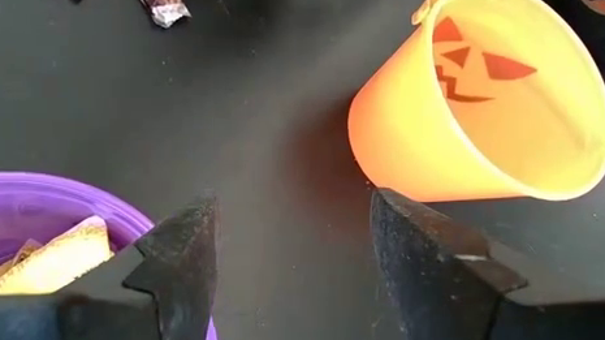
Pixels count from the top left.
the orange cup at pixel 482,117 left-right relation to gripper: Right.
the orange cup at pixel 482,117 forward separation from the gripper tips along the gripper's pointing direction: 24.1cm.
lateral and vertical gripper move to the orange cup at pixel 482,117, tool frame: 18.0cm to the right, 4.9cm down.
